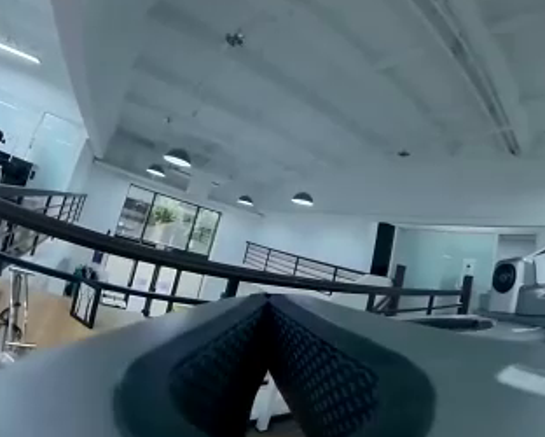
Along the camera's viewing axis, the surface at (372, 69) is 9.9 feet out.
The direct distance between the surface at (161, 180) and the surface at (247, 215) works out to 8.6 feet.
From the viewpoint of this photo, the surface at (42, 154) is 13.1 feet away.
